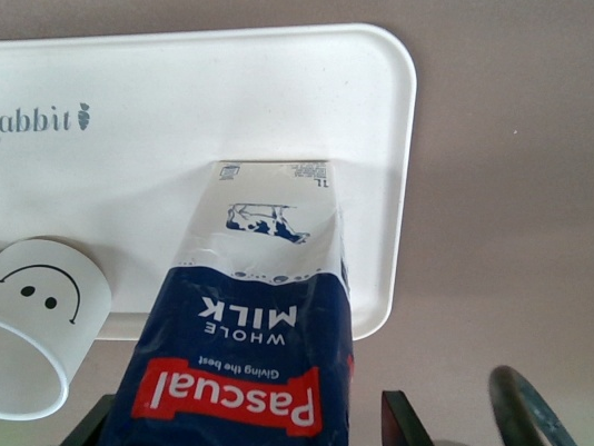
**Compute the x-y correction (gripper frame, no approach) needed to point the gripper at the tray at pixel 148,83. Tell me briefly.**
Go 6.6cm left and 14.1cm up.

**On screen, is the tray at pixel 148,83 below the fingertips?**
No.

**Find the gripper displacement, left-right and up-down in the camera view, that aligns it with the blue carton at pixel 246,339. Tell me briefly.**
0.1cm left and 3.0cm up should do it.

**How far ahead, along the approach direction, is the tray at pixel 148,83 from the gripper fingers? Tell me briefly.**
That'd be 10.3cm.

